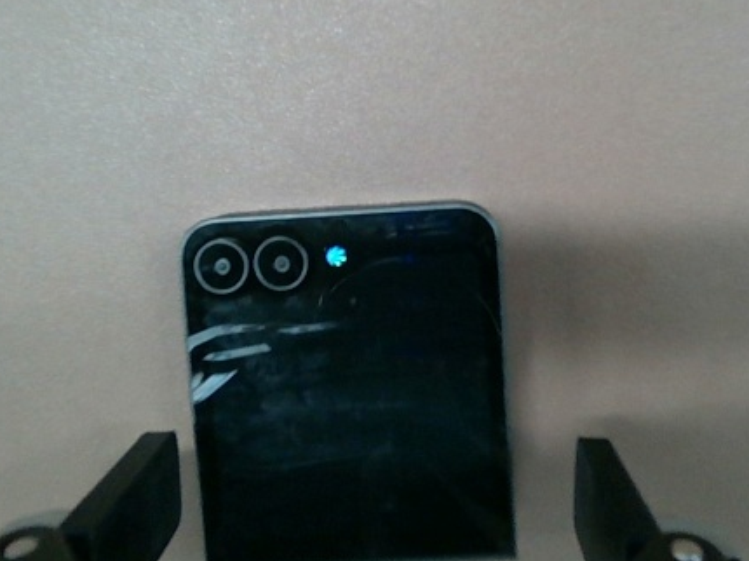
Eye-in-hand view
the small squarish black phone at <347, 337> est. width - 73mm
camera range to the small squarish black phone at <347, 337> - 156mm
